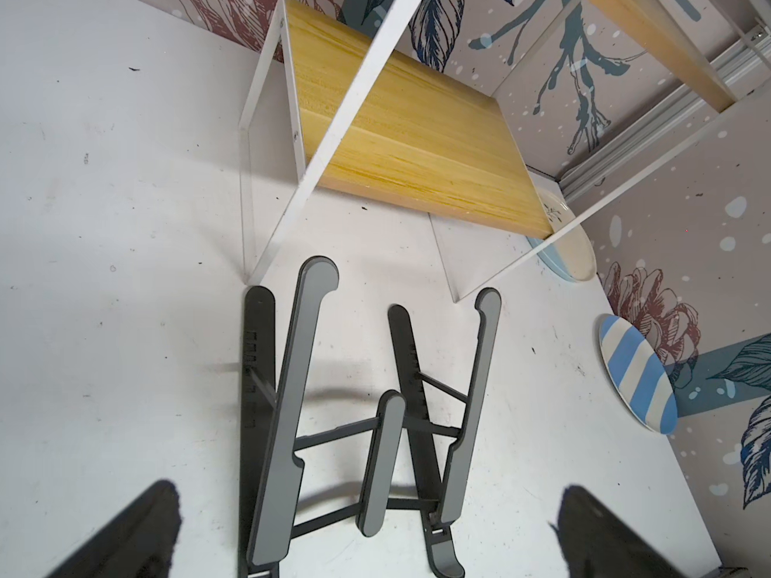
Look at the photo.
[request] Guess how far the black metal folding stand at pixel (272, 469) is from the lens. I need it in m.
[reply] 0.266
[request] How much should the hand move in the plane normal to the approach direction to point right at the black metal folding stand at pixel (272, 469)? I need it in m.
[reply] left 0.068, then down 0.141
